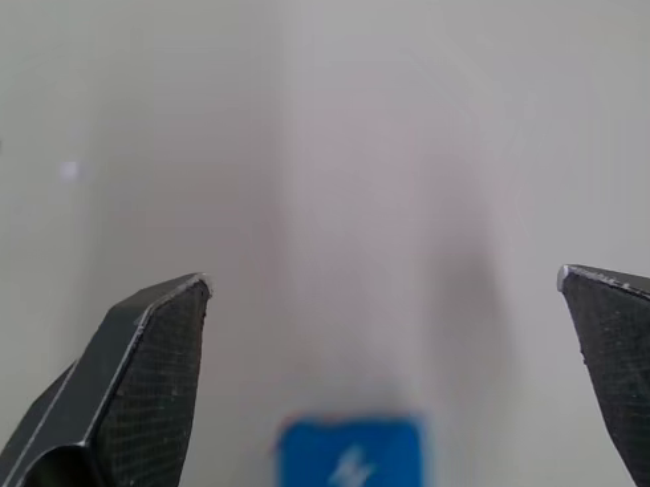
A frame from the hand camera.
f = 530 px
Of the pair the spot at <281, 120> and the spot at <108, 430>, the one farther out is the spot at <281, 120>.
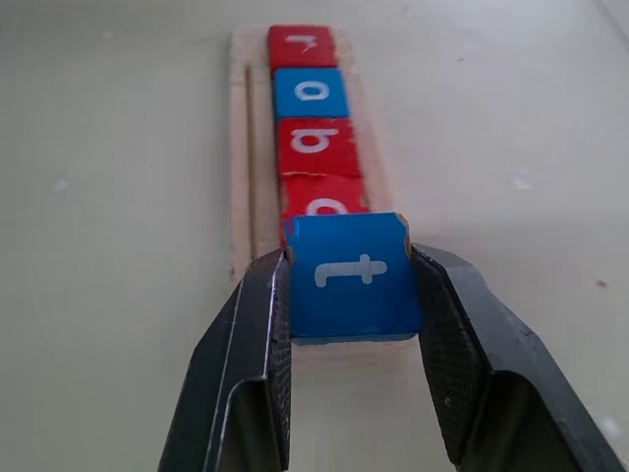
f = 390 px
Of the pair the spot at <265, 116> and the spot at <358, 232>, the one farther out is the spot at <265, 116>.
